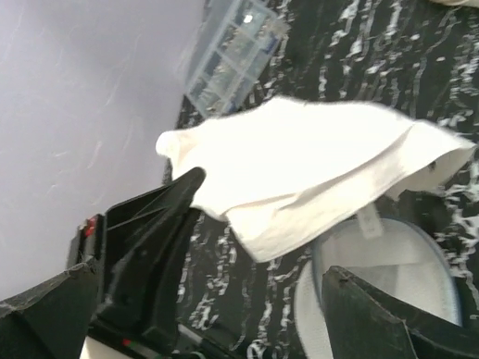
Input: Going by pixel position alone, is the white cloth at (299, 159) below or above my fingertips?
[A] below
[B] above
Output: B
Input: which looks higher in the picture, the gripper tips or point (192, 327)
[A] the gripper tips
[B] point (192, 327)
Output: A
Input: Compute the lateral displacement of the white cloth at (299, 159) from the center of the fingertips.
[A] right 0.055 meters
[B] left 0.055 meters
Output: A
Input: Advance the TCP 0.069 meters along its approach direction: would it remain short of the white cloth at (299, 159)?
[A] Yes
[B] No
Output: A
